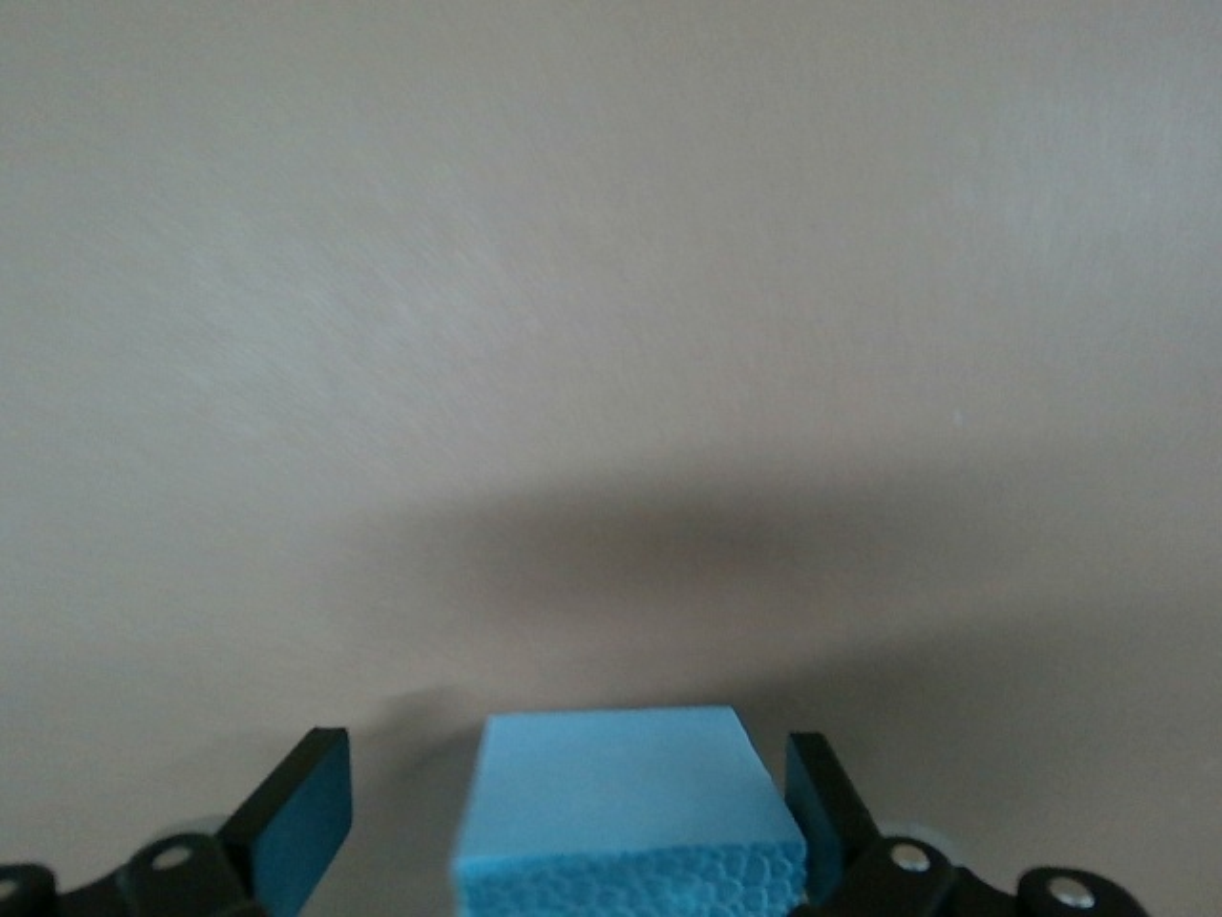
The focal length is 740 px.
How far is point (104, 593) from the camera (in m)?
0.17
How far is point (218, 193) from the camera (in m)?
0.16
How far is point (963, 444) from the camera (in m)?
0.18
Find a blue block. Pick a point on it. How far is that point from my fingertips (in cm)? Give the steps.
Where the fingertips would meet: pixel (570, 746), depth ~ 16.4 cm
Blue block: pixel (617, 812), depth ~ 13.4 cm
Forward = object depth - fingertip depth = 13.4 - 16.4 = -3.0 cm
Right of the fingertips ~ 1.0 cm
Down from the fingertips ~ 0.1 cm
Distance = sqrt(forward**2 + right**2 + down**2) = sqrt((-3.0)**2 + 1.0**2 + 0.1**2) = 3.2 cm
